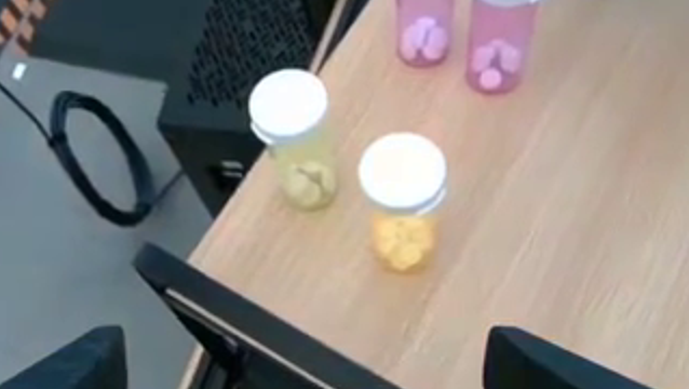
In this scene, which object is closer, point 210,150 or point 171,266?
point 171,266

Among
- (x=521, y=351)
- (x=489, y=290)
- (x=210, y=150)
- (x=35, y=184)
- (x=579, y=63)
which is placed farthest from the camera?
(x=35, y=184)

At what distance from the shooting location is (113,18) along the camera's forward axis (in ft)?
5.412

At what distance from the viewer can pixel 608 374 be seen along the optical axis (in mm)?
89

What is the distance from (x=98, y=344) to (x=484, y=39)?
22.0cm

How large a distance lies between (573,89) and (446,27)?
0.057 metres

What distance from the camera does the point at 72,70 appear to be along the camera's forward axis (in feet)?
5.274

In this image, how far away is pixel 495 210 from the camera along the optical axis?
0.915 ft

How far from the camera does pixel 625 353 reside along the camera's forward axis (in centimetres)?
25.0

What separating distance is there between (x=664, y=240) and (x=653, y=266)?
0.44 inches

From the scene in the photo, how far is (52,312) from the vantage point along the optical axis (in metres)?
1.331

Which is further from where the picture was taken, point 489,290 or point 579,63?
point 579,63

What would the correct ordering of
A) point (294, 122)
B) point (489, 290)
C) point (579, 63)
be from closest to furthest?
point (294, 122) < point (489, 290) < point (579, 63)

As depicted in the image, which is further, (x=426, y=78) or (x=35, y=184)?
(x=35, y=184)

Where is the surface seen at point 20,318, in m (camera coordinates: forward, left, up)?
(1.331, 0.656, -0.250)

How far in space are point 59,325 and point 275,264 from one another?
119.4 cm

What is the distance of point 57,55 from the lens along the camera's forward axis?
1.621m

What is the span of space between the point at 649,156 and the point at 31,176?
1.447 m

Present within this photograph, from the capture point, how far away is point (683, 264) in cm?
26.3

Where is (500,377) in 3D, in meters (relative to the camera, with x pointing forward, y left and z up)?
(0.105, -0.022, -0.027)

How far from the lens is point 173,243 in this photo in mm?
1373

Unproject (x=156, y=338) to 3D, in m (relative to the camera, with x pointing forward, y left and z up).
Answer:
(1.285, 0.358, -0.273)

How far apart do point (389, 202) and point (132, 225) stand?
1.200 m
